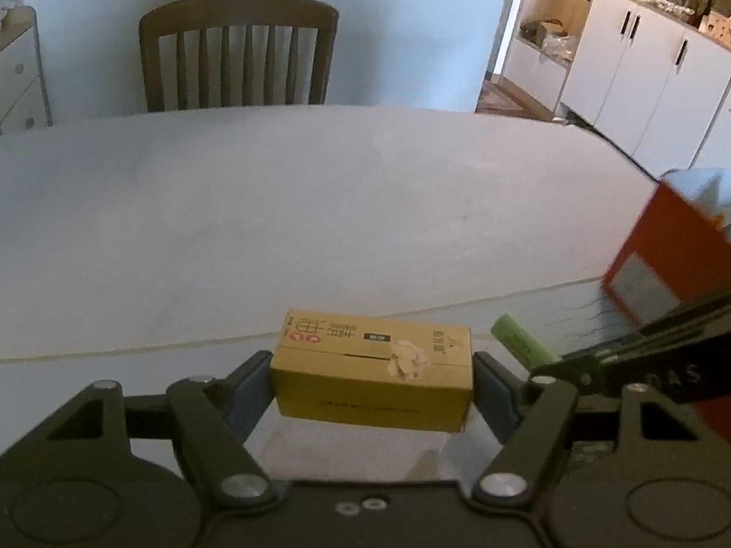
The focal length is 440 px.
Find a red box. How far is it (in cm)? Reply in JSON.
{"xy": [680, 262], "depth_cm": 24.9}
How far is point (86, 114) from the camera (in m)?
0.819
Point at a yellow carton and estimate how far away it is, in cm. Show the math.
Position in the image: (372, 369)
Endpoints: (271, 363), (473, 380)
Apparent span = sqrt((473 - 271)^2 + (380 - 363)^2) = 203 px
Actual span ≈ 5.8 cm
Distance from the camera = focal length * actual span / apparent span = 440 * 5.8 / 203 = 12.6 cm
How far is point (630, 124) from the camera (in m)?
1.984
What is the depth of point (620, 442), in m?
0.066
